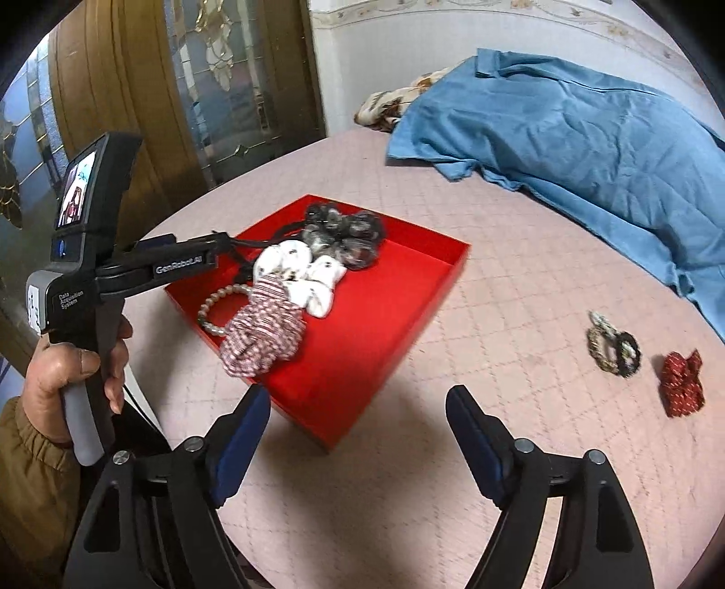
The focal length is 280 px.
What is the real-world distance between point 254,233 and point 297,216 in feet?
0.239

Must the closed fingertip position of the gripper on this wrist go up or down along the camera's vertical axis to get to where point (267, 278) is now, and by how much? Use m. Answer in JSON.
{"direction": "up", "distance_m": 0.064}

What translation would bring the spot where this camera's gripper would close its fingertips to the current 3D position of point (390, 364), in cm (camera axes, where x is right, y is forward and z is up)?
(2.3, 7.0, -0.2)

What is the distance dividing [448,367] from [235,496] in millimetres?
197

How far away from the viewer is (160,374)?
23.0cm

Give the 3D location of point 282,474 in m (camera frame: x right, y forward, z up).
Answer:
(-0.053, 0.167, -0.113)

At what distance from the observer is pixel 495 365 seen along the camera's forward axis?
0.215 meters

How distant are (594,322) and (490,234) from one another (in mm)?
185

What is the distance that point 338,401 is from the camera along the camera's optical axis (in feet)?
0.655

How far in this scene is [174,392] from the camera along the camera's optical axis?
0.706 feet

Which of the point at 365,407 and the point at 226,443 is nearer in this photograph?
the point at 226,443

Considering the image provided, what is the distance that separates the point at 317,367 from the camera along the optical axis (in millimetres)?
220

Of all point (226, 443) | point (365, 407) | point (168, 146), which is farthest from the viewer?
point (168, 146)

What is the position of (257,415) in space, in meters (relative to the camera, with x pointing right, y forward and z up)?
(-0.034, 0.087, -0.035)

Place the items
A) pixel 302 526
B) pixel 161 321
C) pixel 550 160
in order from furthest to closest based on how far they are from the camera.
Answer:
pixel 550 160 → pixel 161 321 → pixel 302 526

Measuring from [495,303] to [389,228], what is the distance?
0.496ft

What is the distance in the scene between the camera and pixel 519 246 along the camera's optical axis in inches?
12.76

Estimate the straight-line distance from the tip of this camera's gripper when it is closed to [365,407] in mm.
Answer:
76

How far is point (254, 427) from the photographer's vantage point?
0.083 metres

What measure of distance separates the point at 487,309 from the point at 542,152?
391 millimetres

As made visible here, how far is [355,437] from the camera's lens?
18.2 centimetres

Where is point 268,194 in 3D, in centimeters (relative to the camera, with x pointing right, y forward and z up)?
(-17.0, 47.8, 22.5)

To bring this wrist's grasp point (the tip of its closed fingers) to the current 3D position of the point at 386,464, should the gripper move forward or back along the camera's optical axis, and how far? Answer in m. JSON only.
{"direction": "forward", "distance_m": 0.038}

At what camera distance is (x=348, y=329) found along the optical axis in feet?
0.799

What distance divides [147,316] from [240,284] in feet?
0.501

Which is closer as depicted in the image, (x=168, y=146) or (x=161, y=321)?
(x=161, y=321)

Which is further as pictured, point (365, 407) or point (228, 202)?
point (228, 202)
